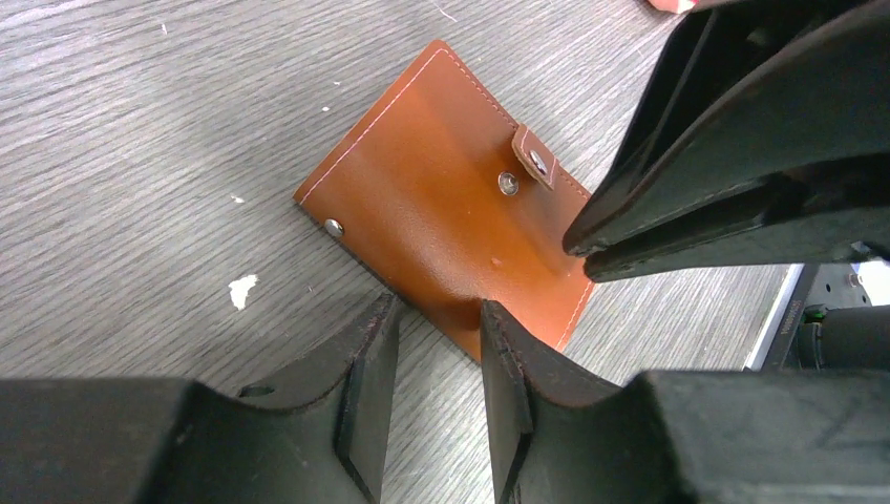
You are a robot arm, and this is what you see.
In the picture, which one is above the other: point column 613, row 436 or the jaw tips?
The jaw tips
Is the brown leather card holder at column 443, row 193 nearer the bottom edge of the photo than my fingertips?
No
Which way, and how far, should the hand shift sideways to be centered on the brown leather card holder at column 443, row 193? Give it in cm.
Right by 0.2 centimetres
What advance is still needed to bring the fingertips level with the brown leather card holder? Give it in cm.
2.8 centimetres
